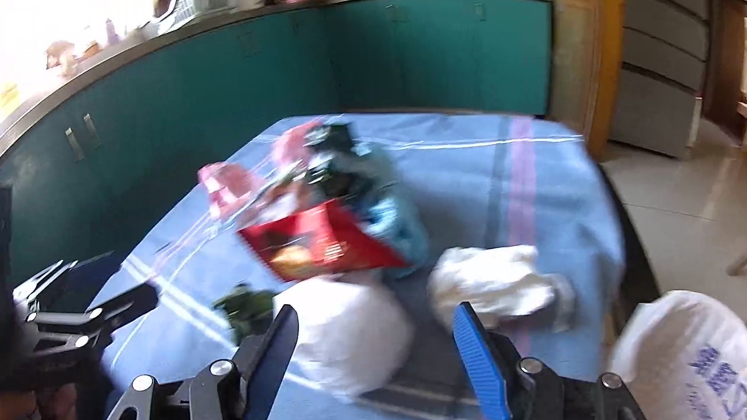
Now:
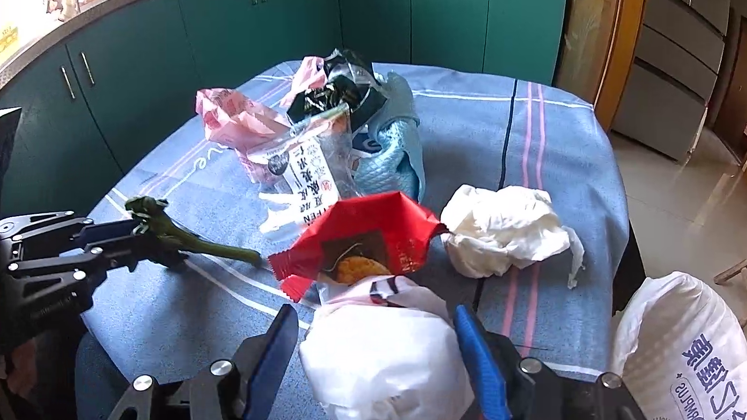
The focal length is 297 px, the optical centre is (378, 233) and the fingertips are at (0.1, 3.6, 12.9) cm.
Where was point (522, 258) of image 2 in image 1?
[506, 315]
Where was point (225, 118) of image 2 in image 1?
[230, 198]
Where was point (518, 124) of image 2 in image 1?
[504, 169]
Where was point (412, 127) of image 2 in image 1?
[399, 195]
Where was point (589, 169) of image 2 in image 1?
[577, 206]
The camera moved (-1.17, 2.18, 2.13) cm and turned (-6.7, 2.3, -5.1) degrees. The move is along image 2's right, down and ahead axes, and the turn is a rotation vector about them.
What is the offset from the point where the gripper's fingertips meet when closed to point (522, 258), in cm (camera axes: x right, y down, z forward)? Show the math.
Same point in image 1: (506, 315)
Lens distortion: small
Corrected for the turn = (506, 315) rotated by (6.7, -2.3, 5.1) degrees = (483, 288)
Shift in x = 483 − 522 = -39 px
Pixels from centre = 483 − 378 = 105 px
Depth = (focal length × move right − pixels from centre × move ahead) ÷ shift = (297 × (-1.17) − 105 × 2.13) ÷ (-39) = (-347.49 − 223.65) ÷ (-39) = -571.14 ÷ (-39) = 14.6 cm
Right of the camera ≈ 7.8 cm
Down from the camera ≈ 1.3 cm
From the fingertips = (right, down, depth) − fingertips = (7.8, 1.3, 14.6) − (0.1, 3.6, 12.9) = (7.7, -2.3, 1.7) cm
Between the fingers? no
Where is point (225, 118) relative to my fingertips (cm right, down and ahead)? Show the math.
Same point in image 1: (230, 198)
Lens distortion: too large to triangulate
Depth by eye ≈ 18.1 cm
Right of the camera ≈ -10.9 cm
Down from the camera ≈ -8.2 cm
From the fingertips = (right, down, depth) − fingertips = (-10.9, -8.2, 18.1) − (0.1, 3.6, 12.9) = (-11.0, -11.8, 5.2) cm
Between the fingers? no
